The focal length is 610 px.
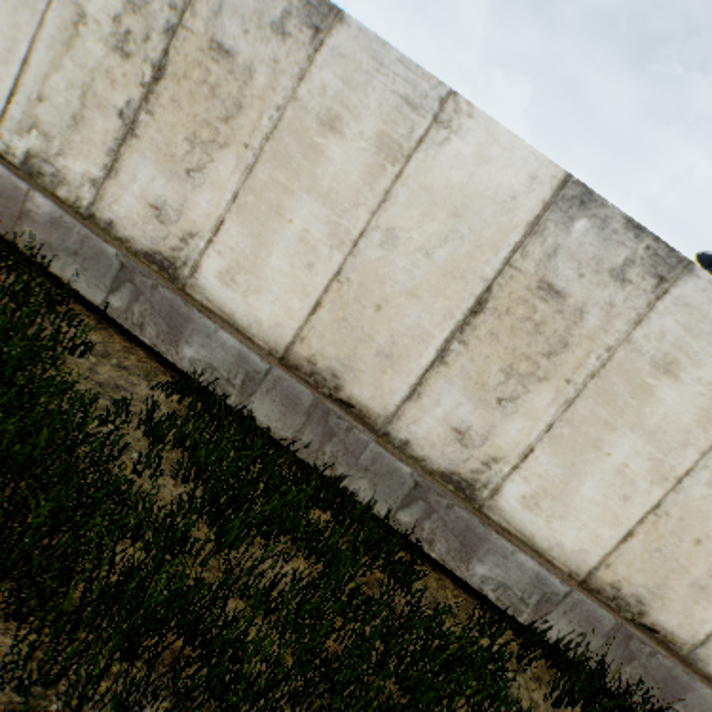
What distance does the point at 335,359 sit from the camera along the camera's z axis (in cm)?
597

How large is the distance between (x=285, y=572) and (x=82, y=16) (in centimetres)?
542

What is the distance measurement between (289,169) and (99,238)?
6.93 feet

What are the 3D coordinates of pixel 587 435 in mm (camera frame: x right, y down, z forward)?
(2152, 745, 5490)

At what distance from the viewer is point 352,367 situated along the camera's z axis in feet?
19.5

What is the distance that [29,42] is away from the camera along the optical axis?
6.20 meters

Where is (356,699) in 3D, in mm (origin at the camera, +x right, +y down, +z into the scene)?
(5, 2335, 4001)

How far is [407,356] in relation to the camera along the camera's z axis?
579 cm

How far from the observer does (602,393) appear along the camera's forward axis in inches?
213

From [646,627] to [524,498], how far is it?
1743mm

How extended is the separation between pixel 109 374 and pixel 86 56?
3.04 m

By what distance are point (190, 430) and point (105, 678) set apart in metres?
2.34

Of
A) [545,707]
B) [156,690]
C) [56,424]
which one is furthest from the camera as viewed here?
[545,707]

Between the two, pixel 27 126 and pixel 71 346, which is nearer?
pixel 71 346

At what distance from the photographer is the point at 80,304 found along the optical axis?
21.9 ft

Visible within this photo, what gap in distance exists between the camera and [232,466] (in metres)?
5.04

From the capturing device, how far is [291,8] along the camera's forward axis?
5.53 m

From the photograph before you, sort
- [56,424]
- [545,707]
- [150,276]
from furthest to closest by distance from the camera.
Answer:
[150,276]
[545,707]
[56,424]

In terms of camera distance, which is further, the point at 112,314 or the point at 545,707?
the point at 112,314

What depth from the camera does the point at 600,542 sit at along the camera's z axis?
18.4ft

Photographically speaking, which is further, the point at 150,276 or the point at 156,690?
the point at 150,276

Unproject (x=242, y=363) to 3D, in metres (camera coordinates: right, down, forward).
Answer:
(-1.13, 0.09, 6.18)

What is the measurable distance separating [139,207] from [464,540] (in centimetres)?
461
